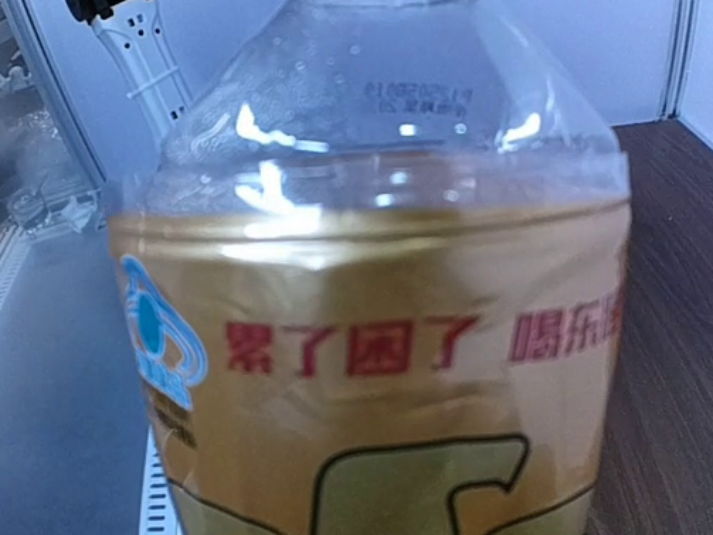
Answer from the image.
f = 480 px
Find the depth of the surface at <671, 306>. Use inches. From the lens, the surface at <671, 306> is about 17.2 in away.
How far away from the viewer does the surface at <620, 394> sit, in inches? The range from the camera to the surface at <620, 394> is 15.2 in.
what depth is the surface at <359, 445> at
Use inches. The camera is separated from the surface at <359, 445> by 2.0 in.
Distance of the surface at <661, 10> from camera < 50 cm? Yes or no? No.
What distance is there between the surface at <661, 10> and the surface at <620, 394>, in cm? Going straight from the surface at <661, 10> to the surface at <620, 394> covers 64.5 cm.
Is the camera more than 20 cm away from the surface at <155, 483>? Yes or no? Yes.
